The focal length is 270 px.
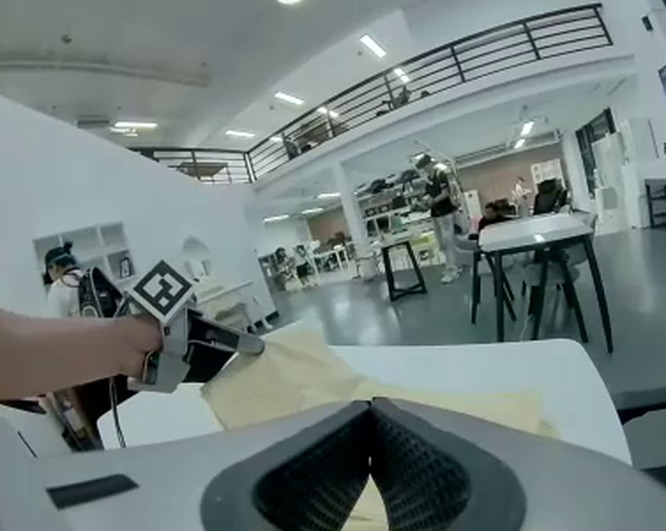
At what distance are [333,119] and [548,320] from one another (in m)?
5.33

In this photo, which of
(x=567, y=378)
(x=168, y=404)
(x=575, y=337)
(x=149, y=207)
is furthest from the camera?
(x=149, y=207)

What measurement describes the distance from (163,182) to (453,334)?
3.83 m

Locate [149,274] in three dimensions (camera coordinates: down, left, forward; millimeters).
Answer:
(11, 228, 306)

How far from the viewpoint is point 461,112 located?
12.016ft

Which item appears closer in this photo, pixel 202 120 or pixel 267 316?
pixel 267 316

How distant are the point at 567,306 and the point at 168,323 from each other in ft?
8.26

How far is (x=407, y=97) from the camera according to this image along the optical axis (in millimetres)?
4340

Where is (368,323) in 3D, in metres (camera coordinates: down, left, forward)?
(0.645, -0.381, 2.891)

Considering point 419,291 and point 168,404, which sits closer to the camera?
point 168,404

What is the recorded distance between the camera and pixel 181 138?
797.8 cm

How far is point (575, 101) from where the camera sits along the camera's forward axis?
3.23 metres

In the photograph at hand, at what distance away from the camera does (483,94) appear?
338.5 centimetres

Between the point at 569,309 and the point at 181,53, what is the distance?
8096 millimetres

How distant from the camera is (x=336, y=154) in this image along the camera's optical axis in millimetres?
5040

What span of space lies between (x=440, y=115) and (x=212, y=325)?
4.76 meters

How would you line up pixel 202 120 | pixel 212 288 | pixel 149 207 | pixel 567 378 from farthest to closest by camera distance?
pixel 202 120 > pixel 212 288 > pixel 149 207 > pixel 567 378

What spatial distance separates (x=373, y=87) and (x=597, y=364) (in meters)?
5.59

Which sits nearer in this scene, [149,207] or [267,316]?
[149,207]

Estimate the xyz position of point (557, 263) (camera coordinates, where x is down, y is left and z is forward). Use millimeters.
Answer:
(-11, -1382, 1315)

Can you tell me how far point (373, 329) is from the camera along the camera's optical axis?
268.8 cm

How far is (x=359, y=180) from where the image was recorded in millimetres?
6118

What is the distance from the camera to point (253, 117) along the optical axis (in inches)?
320.65
